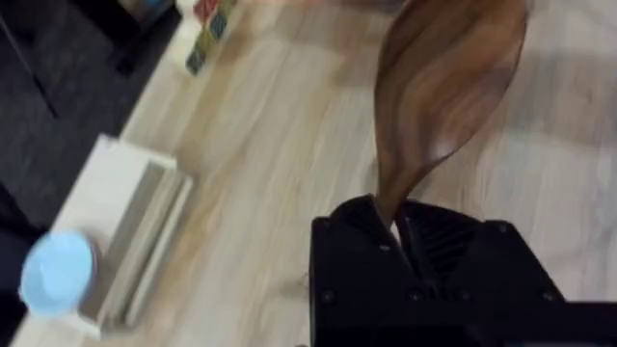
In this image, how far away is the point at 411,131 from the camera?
7.40 inches

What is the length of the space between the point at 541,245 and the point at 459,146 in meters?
0.22

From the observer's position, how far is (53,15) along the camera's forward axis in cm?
191.5

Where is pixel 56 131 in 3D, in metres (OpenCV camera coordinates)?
(-1.179, -0.215, 1.659)

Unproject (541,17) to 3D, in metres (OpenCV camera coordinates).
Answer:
(0.278, -0.188, 0.414)

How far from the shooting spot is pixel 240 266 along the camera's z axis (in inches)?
15.29

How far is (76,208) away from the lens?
390 mm

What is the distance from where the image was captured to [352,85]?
1.422 ft

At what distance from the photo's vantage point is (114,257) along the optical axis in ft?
1.21

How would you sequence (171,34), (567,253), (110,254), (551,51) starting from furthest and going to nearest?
(171,34) > (551,51) > (110,254) > (567,253)

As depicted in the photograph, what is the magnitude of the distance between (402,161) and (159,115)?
15.21 inches

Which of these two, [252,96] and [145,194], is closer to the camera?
[145,194]

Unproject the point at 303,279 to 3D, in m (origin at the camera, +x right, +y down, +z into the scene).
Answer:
(-0.003, 0.108, 0.371)

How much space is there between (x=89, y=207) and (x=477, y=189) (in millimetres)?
420

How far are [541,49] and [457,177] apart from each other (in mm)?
184

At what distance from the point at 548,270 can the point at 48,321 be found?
0.54 metres

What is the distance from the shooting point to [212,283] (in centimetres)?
38.8

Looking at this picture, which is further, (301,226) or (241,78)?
(241,78)

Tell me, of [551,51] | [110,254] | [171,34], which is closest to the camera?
[110,254]

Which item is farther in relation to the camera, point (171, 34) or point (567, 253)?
point (171, 34)

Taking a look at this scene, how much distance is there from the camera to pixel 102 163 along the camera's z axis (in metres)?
0.40

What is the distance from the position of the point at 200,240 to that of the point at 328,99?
228 millimetres

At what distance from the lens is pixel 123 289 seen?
1.231 ft
